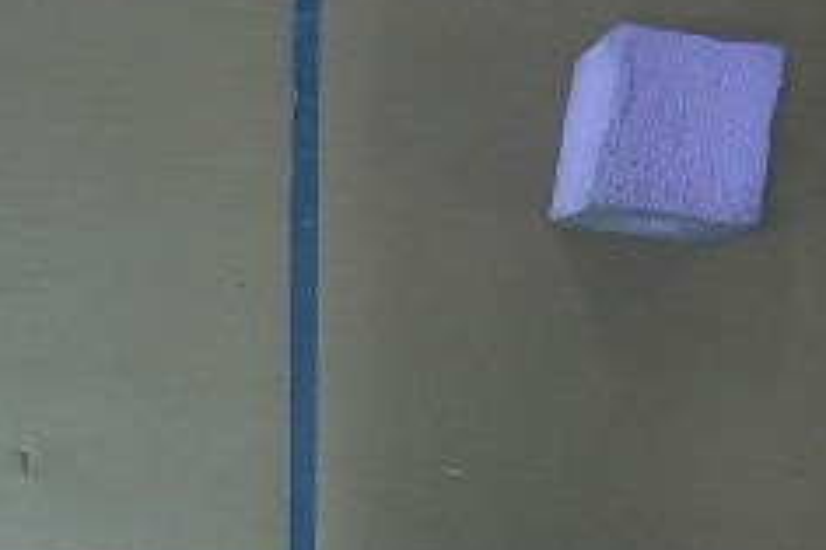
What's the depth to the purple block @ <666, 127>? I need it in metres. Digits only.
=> 0.519
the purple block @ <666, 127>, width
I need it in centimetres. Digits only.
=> 6.8
